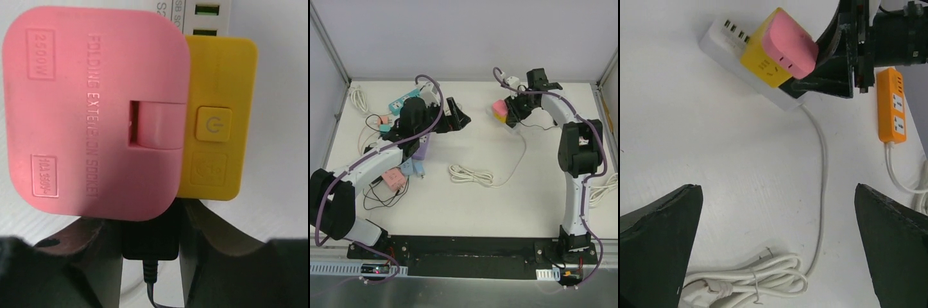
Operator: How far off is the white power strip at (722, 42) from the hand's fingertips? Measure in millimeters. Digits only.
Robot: 273
